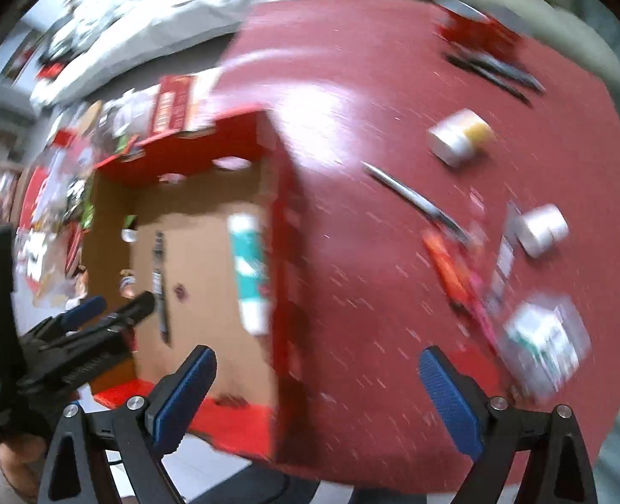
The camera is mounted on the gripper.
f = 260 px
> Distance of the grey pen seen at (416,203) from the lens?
9.8 inches
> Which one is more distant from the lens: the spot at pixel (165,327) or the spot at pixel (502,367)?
The spot at pixel (165,327)
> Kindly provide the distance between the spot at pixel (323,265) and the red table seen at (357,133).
6.1 inches
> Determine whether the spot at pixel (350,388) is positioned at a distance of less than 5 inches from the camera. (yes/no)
No
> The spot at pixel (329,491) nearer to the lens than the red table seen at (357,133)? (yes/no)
No
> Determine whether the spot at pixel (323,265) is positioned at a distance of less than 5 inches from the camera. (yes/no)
No
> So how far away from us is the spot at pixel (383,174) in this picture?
10.2 inches
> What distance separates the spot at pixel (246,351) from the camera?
10.5 inches
